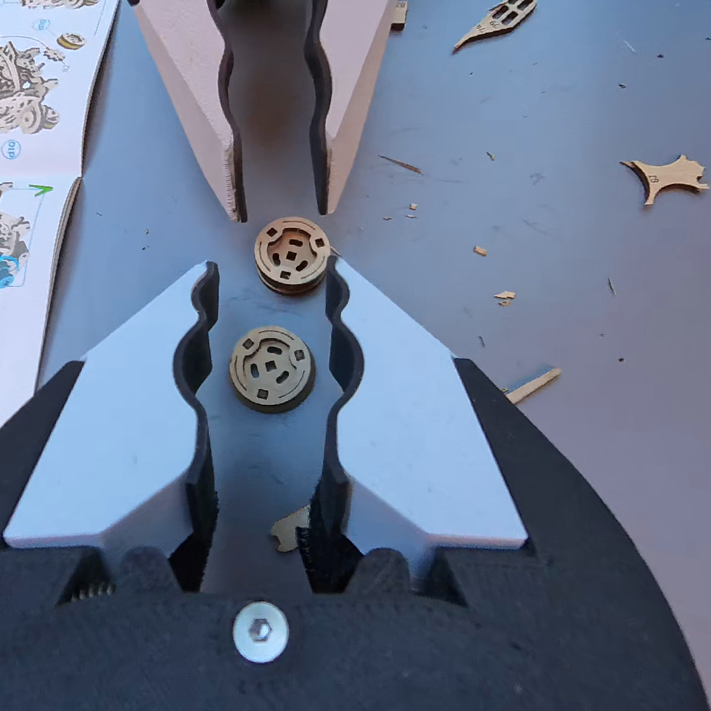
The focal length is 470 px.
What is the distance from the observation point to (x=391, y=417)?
85 mm

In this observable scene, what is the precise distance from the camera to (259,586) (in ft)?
0.462

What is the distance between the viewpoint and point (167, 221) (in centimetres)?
16.4

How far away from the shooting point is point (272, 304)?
0.162m

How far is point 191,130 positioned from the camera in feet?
0.414

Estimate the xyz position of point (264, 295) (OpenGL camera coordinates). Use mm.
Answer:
(-35, 22, -162)

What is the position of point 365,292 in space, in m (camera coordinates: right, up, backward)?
(0.000, 0.016, -0.116)

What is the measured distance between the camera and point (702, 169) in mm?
192

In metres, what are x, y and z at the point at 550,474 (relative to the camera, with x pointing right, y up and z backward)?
(0.027, -0.017, -0.080)

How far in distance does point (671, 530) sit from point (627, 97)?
0.527 feet

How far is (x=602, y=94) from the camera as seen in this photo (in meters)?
0.200

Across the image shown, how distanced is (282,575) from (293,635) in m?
0.097

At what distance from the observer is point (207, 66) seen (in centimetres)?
11.6

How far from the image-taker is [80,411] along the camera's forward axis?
76 mm
